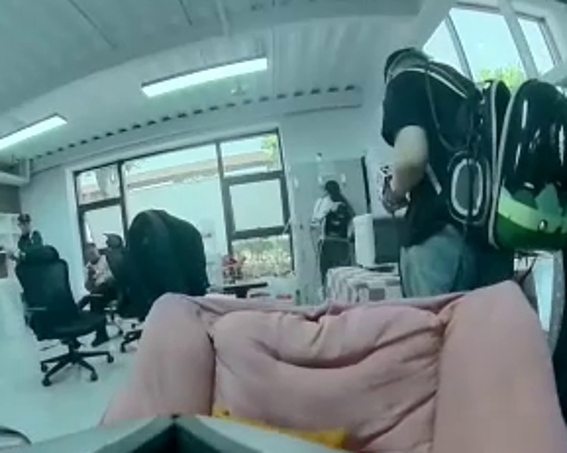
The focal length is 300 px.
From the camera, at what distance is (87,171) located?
3.924m

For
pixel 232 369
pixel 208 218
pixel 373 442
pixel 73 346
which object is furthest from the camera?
pixel 208 218

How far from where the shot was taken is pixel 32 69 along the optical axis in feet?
6.634

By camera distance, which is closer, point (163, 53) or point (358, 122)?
point (163, 53)

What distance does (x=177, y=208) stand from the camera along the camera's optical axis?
4.210 metres

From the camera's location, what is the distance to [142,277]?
1.150 metres

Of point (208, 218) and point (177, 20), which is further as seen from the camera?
point (208, 218)

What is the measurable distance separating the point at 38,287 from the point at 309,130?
3.827 metres

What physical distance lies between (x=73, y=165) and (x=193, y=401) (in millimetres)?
4764

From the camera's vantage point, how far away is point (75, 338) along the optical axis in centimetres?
172.2

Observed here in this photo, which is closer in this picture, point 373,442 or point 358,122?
point 373,442

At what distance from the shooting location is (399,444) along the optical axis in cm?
37.3

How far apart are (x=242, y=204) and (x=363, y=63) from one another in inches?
95.98

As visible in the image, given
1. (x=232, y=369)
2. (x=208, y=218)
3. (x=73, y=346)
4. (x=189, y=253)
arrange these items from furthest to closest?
(x=208, y=218), (x=73, y=346), (x=189, y=253), (x=232, y=369)

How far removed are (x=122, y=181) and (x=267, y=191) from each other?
2204 mm

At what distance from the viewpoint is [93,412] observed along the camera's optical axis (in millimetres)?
1302

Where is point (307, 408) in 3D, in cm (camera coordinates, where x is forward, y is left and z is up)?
(41.1, -5.0, -26.7)

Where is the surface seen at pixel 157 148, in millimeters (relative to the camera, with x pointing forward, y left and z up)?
(4070, 1762, 1206)

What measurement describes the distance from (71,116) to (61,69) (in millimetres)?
1069

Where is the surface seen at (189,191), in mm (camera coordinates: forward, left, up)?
(4248, 1349, 546)

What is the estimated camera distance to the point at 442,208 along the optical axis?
35.30 inches

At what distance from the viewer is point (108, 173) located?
13.054 ft

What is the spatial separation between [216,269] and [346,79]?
3073 millimetres
